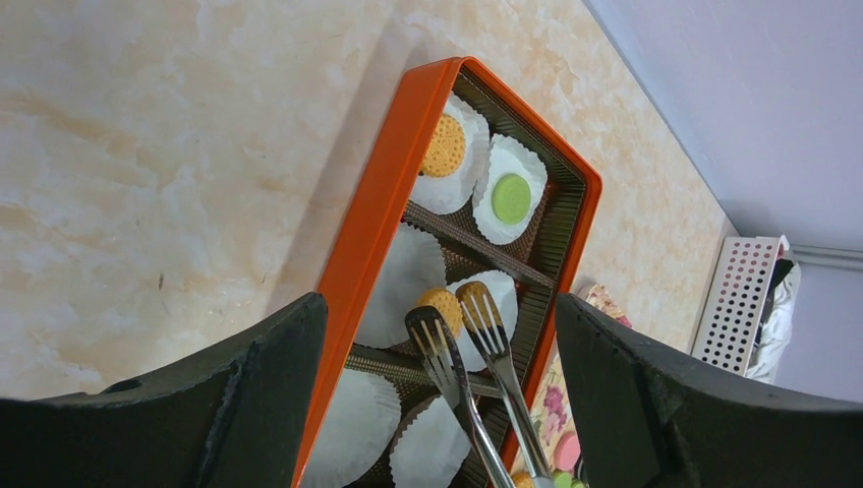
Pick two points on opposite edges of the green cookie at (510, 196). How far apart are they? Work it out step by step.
Actual size ≈ 4.7 cm
Opposite edges: (510, 173), (510, 225)
Apparent size = 225 - 173 = 52 px
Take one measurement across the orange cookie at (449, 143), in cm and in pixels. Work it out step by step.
Actual size ≈ 4.7 cm
Opposite edges: (436, 177), (458, 121)
Apparent size = sqrt((458 - 436)^2 + (177 - 121)^2) = 60 px
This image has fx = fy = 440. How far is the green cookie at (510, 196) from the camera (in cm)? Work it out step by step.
Distance = focal length * actual size / apparent size = 440 * 4.7 / 52 = 39.8 cm
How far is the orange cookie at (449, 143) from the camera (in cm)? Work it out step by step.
Distance = focal length * actual size / apparent size = 440 * 4.7 / 60 = 34.5 cm
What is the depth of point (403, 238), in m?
0.326
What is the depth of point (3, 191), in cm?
19.9
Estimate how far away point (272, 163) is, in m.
0.272
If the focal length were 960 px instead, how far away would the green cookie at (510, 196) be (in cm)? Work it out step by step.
Distance = focal length * actual size / apparent size = 960 * 4.7 / 52 = 86.8 cm
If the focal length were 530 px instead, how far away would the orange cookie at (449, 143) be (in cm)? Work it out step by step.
Distance = focal length * actual size / apparent size = 530 * 4.7 / 60 = 41.5 cm
